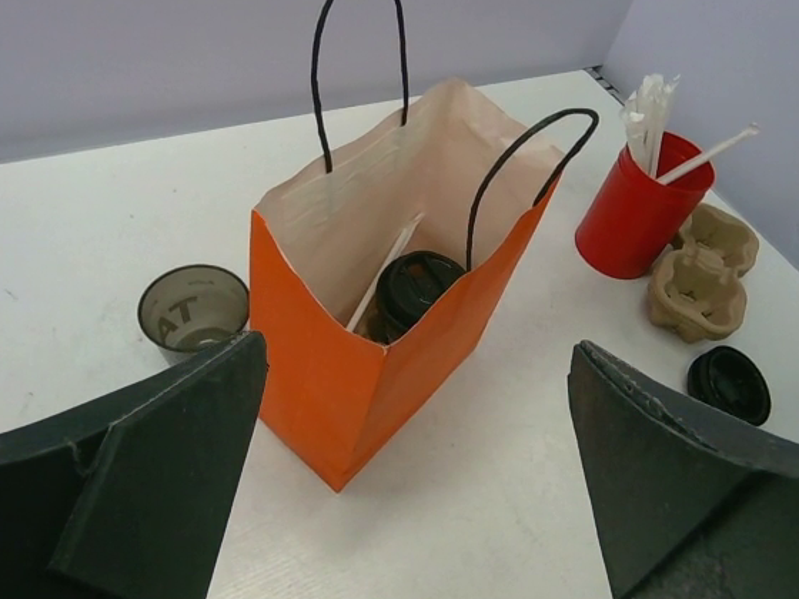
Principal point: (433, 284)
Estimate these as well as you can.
Output the position of the takeout coffee relative to the camera: x, y, z in cm, axes x forward, y left, z up.
[48.6, 1.5, 0.1]
Tell me the coordinates of the white straw in the camera's frame of reference, where the axes are x forward, y left, z up, in cm.
[51.4, 3.2, 3.7]
Determine the 3D coordinates of the brown pulp cup carrier in the camera frame, defined as x forward, y left, z up, and express them in cm.
[66.5, -31.9, 1.5]
